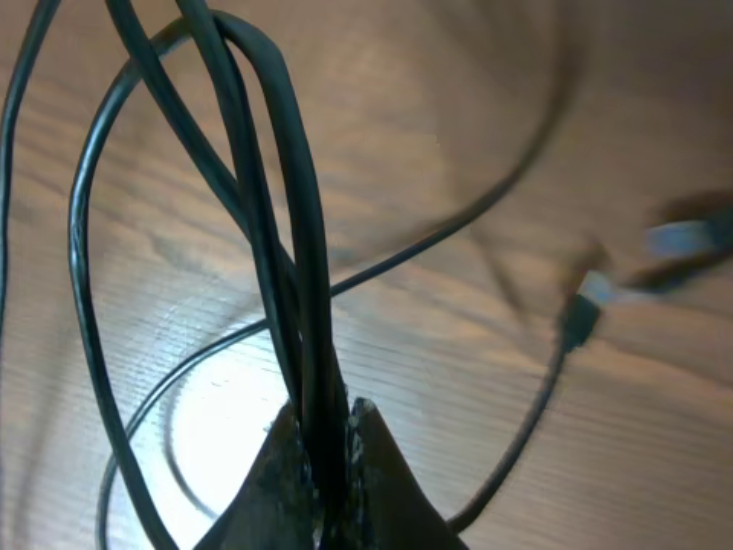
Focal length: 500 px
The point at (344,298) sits 0.236 m from the camera.
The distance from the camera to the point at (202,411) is 0.244 m.
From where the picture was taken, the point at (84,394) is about 0.245 m away.
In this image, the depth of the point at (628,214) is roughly 0.228 m.
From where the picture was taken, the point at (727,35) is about 0.219 m away.
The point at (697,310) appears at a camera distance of 0.233 m.
